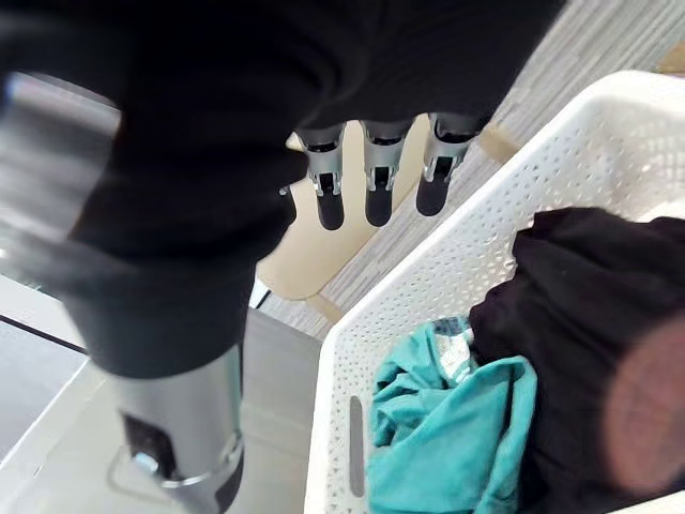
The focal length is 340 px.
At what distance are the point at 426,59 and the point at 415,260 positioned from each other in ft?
1.01

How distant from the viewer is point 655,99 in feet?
0.76

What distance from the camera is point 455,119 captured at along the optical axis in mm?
111

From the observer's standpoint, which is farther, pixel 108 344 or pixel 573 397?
pixel 573 397

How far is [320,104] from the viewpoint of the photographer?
6.3cm

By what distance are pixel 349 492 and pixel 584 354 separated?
0.716 ft

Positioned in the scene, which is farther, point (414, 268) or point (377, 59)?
point (414, 268)

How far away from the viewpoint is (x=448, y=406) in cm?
25.1

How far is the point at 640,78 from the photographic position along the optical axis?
0.24 m

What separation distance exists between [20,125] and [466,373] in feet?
1.10

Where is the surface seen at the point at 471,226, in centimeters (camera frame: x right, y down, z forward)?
(14.5, -4.7, 33.9)

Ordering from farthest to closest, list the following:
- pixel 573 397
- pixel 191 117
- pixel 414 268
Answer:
pixel 414 268 → pixel 573 397 → pixel 191 117

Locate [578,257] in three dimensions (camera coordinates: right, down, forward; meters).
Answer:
(0.191, -0.012, 0.257)

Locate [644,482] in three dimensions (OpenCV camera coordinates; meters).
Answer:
(0.175, 0.115, 0.182)

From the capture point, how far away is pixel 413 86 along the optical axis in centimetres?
7.4

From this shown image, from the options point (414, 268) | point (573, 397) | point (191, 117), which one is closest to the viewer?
point (191, 117)

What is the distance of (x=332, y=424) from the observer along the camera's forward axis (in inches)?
13.10

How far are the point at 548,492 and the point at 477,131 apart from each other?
0.24 metres

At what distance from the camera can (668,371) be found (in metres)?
0.19

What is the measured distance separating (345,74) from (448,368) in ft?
1.05

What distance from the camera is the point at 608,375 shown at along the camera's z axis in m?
0.21

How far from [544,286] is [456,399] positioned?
114 millimetres

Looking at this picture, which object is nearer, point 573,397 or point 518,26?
point 518,26
